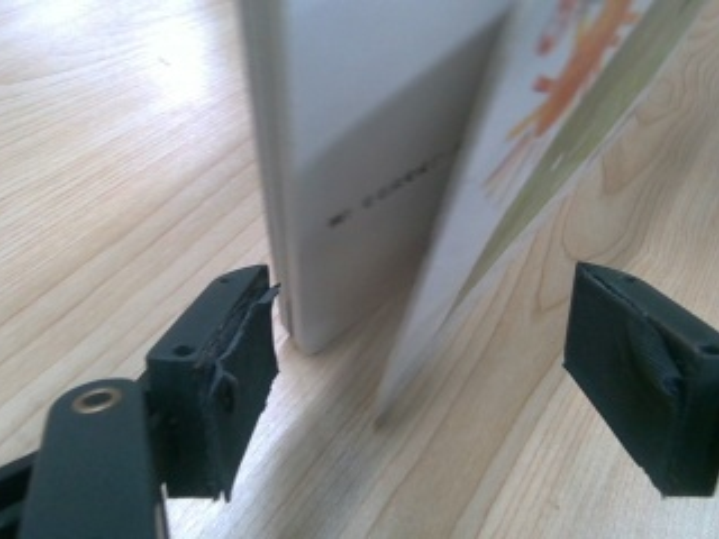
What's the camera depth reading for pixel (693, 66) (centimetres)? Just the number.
25.9
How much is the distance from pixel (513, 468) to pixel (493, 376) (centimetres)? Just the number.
2.7
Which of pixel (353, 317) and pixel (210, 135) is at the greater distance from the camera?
pixel (210, 135)
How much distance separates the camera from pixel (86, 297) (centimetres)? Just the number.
15.7
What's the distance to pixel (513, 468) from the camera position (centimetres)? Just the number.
13.6
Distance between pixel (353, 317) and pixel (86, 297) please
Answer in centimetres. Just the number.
8.6
